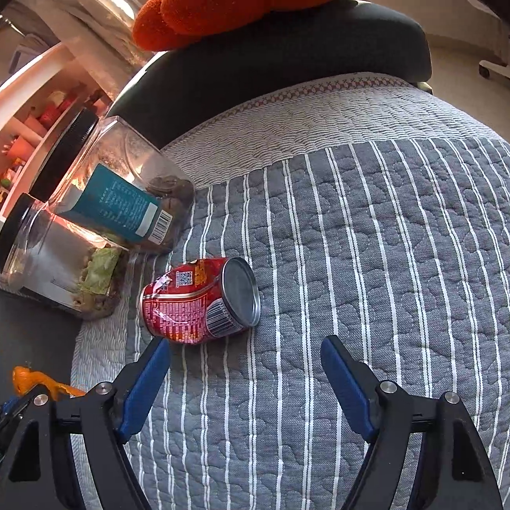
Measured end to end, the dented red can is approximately 9.3 cm.
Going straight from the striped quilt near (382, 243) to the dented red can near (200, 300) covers 13.8 cm.
